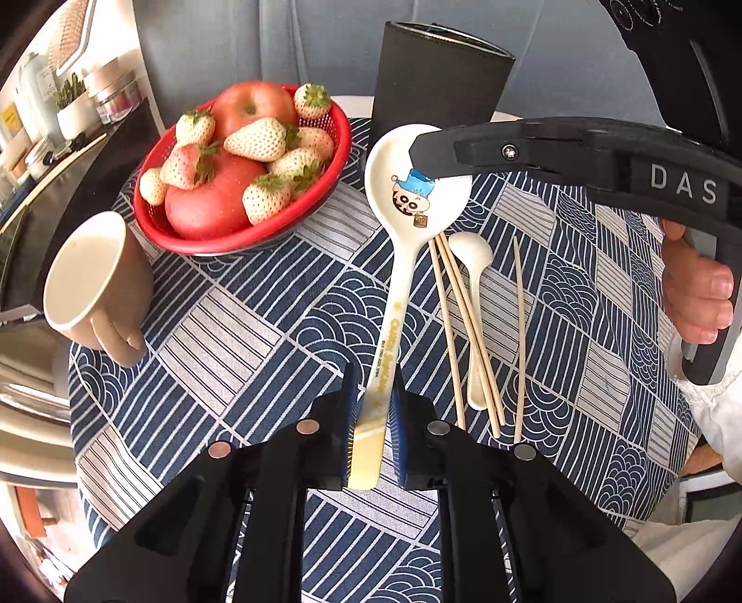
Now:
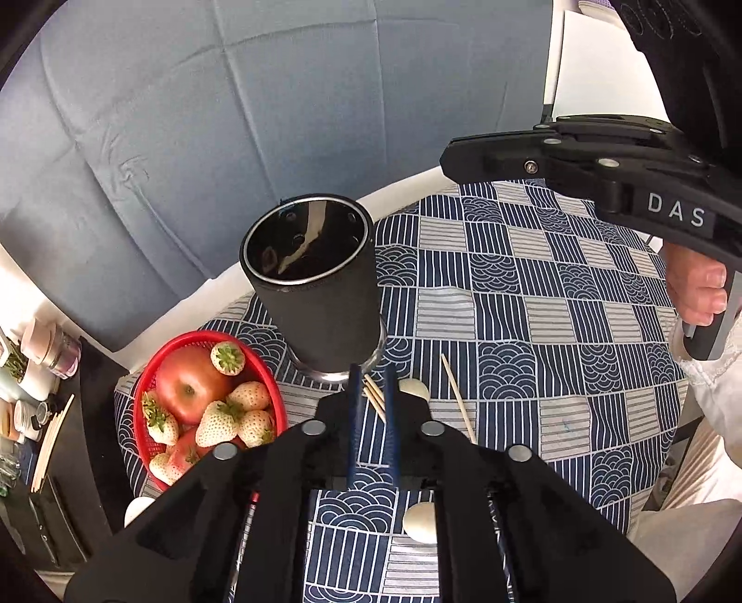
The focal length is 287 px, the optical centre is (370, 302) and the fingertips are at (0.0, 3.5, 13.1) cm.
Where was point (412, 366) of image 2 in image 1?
[483, 230]
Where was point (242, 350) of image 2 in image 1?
[331, 103]
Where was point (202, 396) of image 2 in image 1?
[262, 114]
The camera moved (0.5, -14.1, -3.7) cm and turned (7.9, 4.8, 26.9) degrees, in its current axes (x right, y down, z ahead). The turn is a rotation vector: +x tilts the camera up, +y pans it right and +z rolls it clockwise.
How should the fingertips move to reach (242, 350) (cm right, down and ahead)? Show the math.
In image 1: (331, 103)
Lens distortion: too large to triangulate
Estimated depth ≈ 23.8 cm
Right of the camera ≈ -11.5 cm
Down from the camera ≈ 4.4 cm
Offset = (right, down, depth) - fingertips = (-11.5, 4.4, 23.8) - (0.0, 3.5, 13.1) = (-11.5, 0.9, 10.7) cm
Between the fingers? no
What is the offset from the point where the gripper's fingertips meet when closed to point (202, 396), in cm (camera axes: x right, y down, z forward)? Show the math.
In image 1: (262, 114)
Lens distortion: too large to triangulate
Estimated depth ≈ 20.6 cm
Right of the camera ≈ -14.4 cm
Down from the camera ≈ 8.1 cm
Offset = (right, down, depth) - fingertips = (-14.4, 8.1, 20.6) - (0.0, 3.5, 13.1) = (-14.4, 4.6, 7.5) cm
Between the fingers? no
